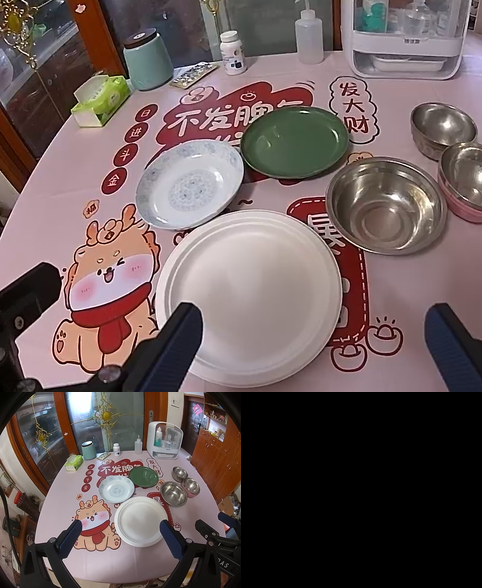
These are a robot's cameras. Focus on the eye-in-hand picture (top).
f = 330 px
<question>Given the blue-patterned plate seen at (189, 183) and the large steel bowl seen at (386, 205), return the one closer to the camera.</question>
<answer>the large steel bowl</answer>
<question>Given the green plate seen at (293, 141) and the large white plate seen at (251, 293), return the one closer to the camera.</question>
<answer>the large white plate</answer>
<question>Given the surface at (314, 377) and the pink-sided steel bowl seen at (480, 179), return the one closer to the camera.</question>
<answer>the surface at (314, 377)</answer>
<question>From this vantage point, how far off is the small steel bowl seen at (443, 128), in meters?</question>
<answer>about 0.442 meters</answer>
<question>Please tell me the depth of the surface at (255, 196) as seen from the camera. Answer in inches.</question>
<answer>about 19.1 inches</answer>
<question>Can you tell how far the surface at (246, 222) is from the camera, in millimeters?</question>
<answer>about 440 millimeters</answer>
